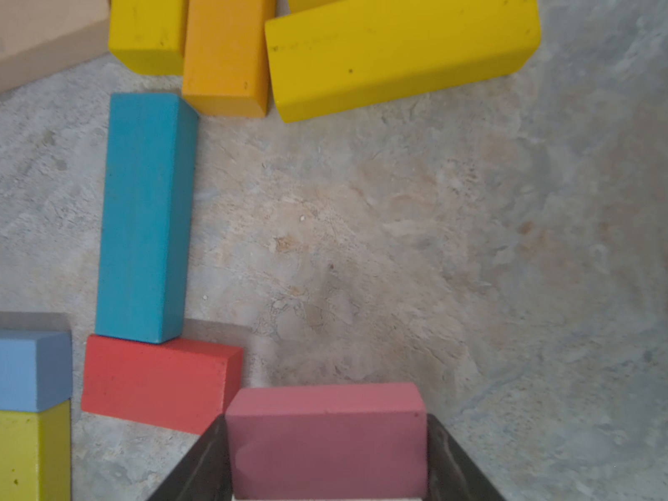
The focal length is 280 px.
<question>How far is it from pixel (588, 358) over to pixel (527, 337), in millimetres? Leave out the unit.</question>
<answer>22</answer>
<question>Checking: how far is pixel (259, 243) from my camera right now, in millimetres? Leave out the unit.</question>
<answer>118</answer>
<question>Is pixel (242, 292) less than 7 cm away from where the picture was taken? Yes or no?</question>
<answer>No.</answer>
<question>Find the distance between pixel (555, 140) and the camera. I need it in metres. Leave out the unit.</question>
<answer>0.110</answer>
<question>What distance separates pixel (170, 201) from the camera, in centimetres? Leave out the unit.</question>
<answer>10.7</answer>
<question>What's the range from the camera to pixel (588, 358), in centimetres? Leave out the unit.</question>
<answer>10.6</answer>
